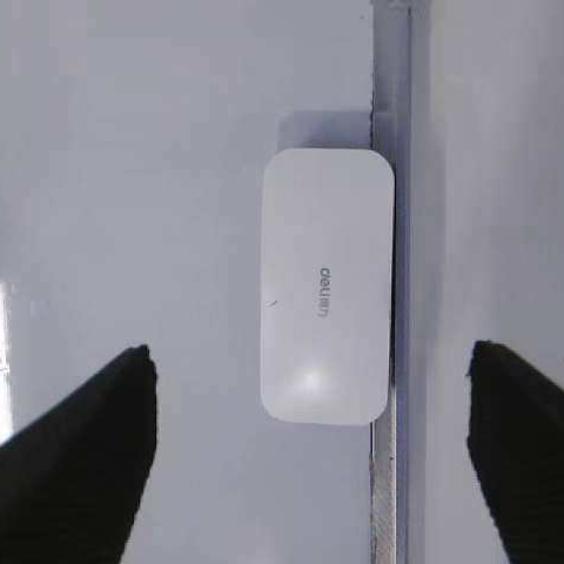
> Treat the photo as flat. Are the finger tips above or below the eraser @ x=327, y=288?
below
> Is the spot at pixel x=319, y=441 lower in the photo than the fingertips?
yes
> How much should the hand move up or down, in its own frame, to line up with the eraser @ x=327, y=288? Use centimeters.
down: 4.8 cm
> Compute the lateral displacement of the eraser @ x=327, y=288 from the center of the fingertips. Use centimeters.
right: 1.0 cm
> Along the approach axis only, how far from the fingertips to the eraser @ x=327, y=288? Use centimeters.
~13.6 cm
